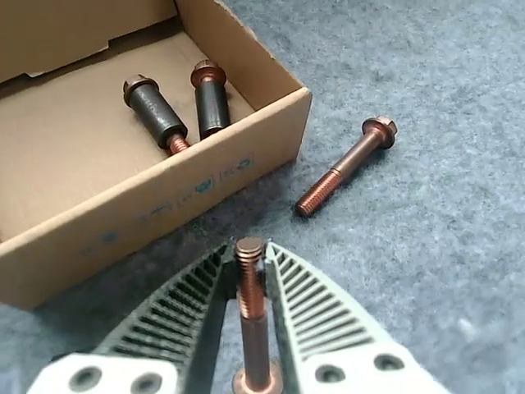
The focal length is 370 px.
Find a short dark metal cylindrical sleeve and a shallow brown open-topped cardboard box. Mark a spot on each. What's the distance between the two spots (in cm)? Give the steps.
Short dark metal cylindrical sleeve: pixel (157, 115), depth: about 19.5 cm
Shallow brown open-topped cardboard box: pixel (90, 189), depth: about 19.1 cm
Difference in the image plane: about 5.1 cm
Depth difference = 19.5 - 19.1 = 0.4 cm
Straight-line distance = sqrt(difference in the image plane^2 + depth difference^2) = sqrt(5.1^2 + 0.4^2) = 5.1 cm
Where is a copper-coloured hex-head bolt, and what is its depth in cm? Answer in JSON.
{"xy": [380, 130], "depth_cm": 20.5}
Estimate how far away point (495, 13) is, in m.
0.28
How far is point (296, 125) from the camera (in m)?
0.18
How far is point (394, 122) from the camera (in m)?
0.23
